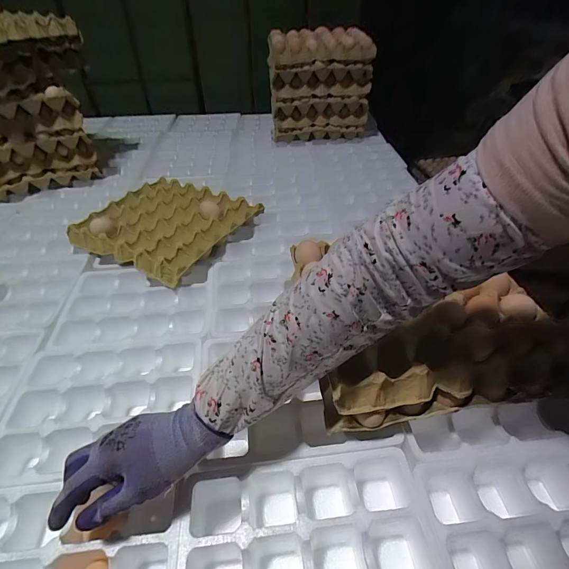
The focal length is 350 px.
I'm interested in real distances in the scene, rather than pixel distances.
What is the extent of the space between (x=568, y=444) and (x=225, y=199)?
71.4cm

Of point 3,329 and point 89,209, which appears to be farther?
point 89,209

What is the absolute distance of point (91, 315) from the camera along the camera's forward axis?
0.575m

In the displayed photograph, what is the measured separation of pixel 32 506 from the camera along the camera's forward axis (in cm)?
36.6

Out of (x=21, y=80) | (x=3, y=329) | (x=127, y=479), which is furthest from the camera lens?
(x=21, y=80)

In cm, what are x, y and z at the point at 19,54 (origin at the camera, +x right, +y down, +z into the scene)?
(-57.5, -50.0, 75.8)

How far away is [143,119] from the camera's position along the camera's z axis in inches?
59.12

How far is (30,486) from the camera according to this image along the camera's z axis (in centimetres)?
37.7

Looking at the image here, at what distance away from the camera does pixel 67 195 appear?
0.919 metres

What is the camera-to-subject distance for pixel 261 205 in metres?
0.779

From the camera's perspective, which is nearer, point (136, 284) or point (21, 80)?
point (136, 284)

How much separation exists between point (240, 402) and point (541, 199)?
0.905ft

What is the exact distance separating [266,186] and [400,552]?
816 millimetres

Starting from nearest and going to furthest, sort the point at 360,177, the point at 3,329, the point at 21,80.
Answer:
the point at 3,329 → the point at 21,80 → the point at 360,177

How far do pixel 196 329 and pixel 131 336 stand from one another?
0.100m

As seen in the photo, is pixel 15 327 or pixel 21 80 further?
pixel 21 80

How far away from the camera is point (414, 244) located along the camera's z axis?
0.272 m

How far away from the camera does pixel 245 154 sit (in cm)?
114.8

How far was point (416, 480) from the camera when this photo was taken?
375 mm

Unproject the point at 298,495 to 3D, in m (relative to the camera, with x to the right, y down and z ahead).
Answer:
(0.015, 0.226, 0.373)

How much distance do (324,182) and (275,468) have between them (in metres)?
0.763

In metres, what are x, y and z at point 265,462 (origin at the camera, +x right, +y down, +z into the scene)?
(-0.021, 0.197, 0.387)

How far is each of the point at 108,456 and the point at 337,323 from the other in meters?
0.233
